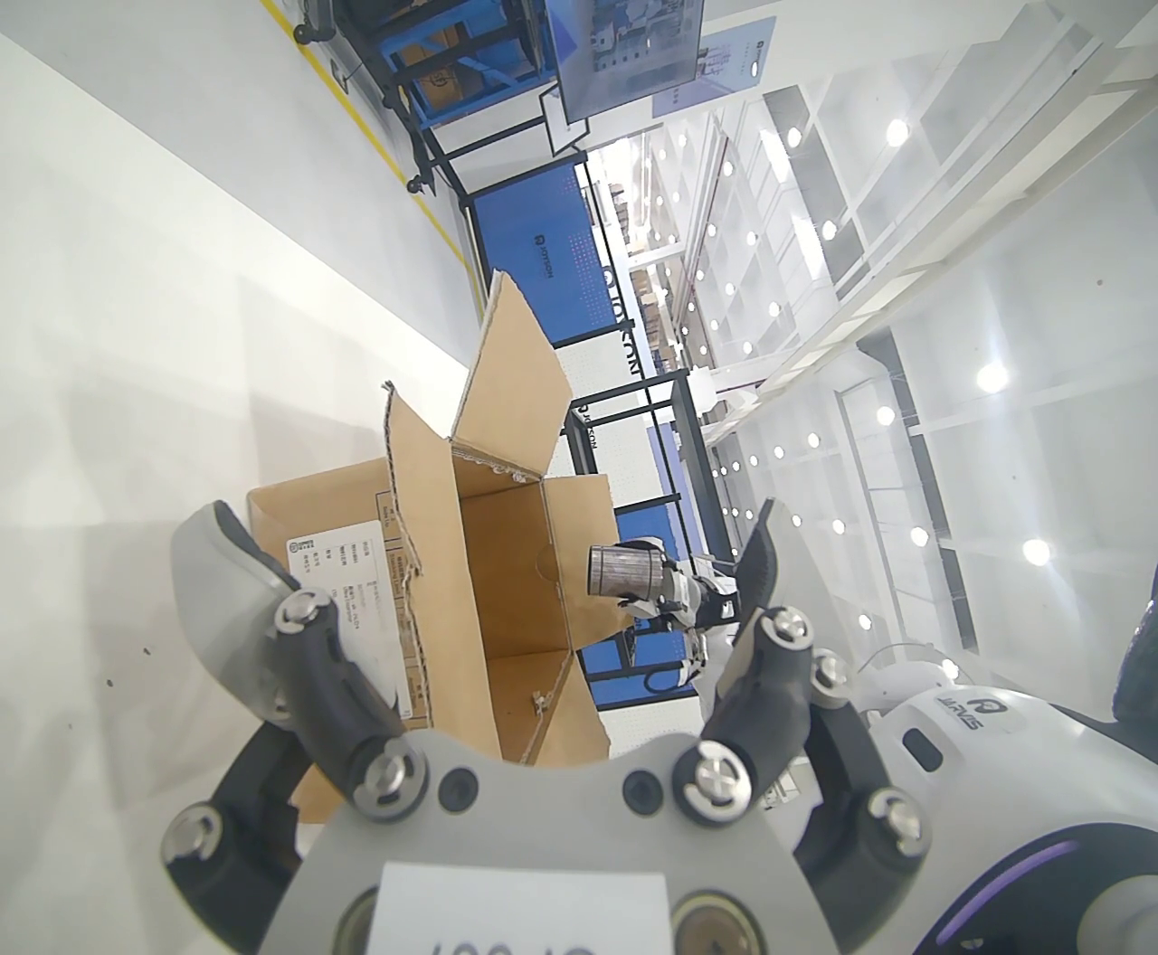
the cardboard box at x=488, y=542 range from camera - 0.58 metres
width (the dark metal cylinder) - 0.05 metres
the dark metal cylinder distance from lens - 0.44 metres
